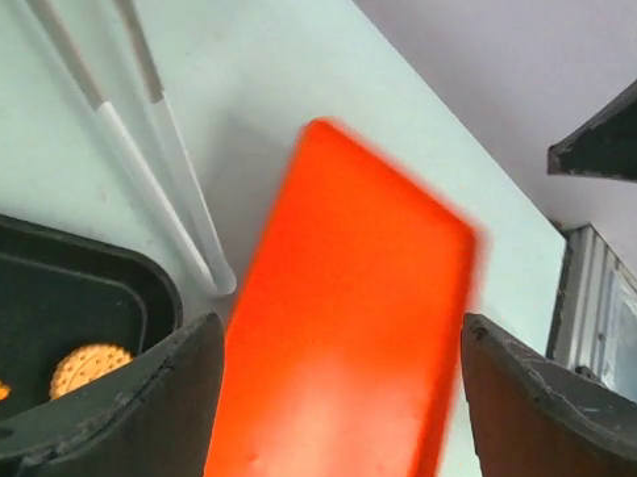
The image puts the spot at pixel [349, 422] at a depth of 39.9 centimeters.
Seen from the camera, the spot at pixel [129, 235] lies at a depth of 36.8 centimeters.
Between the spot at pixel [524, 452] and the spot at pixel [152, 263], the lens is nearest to the spot at pixel [524, 452].
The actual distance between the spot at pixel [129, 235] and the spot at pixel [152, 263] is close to 2.9 centimeters.
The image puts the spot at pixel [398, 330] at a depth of 43.9 centimeters.
